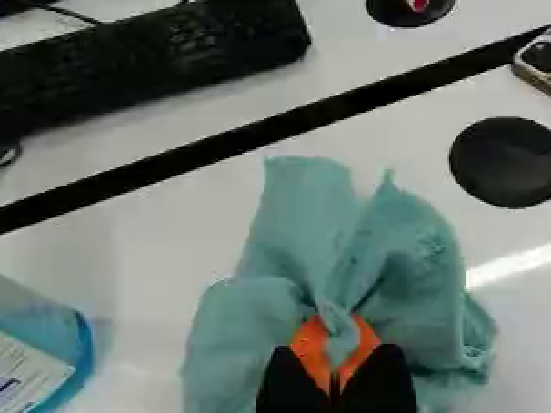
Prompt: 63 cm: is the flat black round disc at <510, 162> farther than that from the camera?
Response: no

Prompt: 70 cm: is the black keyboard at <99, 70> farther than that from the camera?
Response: no

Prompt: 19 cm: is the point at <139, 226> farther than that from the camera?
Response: yes

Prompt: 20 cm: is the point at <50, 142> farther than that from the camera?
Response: yes

